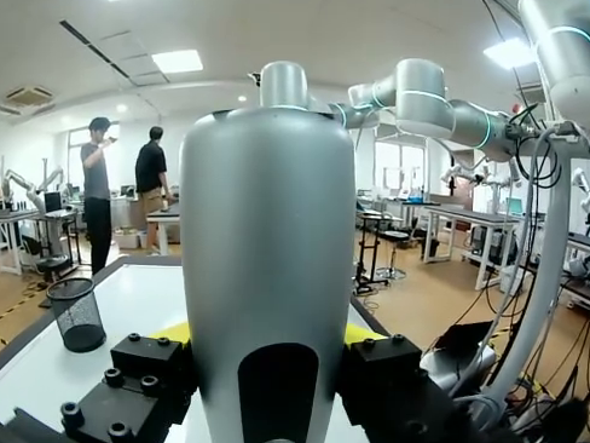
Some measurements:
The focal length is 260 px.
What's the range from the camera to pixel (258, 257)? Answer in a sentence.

Looking through the camera, pixel (258, 257) is about 2.6 inches away.

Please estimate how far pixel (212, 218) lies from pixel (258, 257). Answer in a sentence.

The straight-line distance between pixel (212, 218) and pixel (258, 257) is 0.7 inches.

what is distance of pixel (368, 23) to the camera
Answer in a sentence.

Pixel (368, 23) lies at roughly 74.6 inches from the camera.

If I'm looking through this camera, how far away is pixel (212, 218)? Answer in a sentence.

In this image, the depth of pixel (212, 218) is roughly 2.7 inches.

